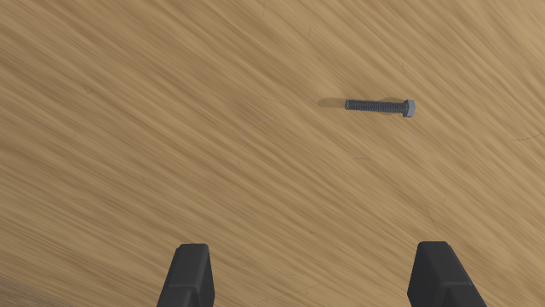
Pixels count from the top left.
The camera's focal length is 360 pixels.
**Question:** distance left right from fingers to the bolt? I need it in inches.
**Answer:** About 1.9 inches to the right.

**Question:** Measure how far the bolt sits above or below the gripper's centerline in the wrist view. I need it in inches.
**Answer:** A correction of 0.6 inches up.

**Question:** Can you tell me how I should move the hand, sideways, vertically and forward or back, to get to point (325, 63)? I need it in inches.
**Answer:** It's 0.6 inches to the right, 1.5 inches up and 4.4 inches forward.

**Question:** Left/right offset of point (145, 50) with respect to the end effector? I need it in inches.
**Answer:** Looks like 3.2 inches to the left.

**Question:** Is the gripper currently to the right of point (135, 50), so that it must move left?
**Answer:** Yes

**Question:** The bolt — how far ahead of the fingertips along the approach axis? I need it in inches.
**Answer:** Approximately 4.2 inches.

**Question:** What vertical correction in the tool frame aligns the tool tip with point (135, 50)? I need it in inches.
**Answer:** That's 1.8 inches up, gripper frame.

